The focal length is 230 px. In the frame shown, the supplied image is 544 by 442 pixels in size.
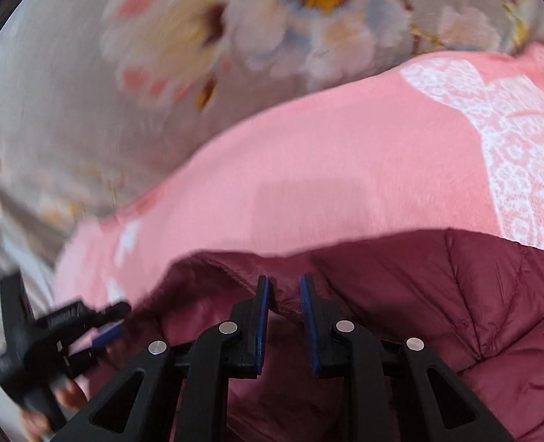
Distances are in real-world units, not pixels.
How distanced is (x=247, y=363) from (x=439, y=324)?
9.2 cm

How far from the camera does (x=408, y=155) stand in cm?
16.5

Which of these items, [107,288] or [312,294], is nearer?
[312,294]

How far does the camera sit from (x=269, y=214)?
20.7 cm

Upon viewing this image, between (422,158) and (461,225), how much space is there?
0.067 m

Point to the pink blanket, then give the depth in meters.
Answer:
(337,170), 0.191 meters

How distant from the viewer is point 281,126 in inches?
10.62

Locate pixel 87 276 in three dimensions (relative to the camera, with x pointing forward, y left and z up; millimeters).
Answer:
(397, 432, -125)

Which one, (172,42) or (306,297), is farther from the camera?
(172,42)

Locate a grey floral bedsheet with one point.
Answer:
(94, 106)

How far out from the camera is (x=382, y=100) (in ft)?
0.706

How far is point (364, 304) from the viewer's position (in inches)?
4.17

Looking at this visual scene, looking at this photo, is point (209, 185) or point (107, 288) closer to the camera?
point (209, 185)

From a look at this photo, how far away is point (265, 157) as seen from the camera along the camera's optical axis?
249 millimetres

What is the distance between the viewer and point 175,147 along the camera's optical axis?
332 mm

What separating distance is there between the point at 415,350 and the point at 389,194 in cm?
12.4

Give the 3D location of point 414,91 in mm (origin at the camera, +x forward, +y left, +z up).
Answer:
(200, -164, 154)

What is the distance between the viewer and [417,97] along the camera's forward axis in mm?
193

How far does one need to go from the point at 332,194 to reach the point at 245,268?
96 mm
